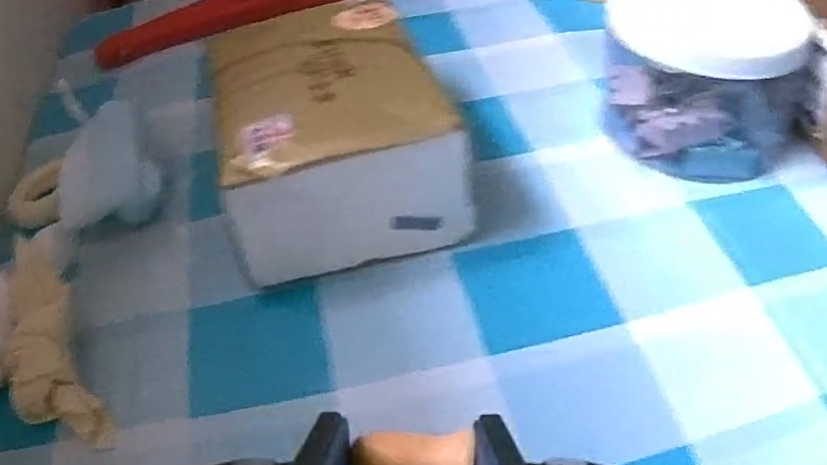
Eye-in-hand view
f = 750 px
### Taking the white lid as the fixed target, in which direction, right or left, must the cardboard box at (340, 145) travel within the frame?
right

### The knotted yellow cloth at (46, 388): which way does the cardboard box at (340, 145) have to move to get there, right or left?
left

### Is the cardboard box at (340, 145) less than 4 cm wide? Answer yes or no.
no

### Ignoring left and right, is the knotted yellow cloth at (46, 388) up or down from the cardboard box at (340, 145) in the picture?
down

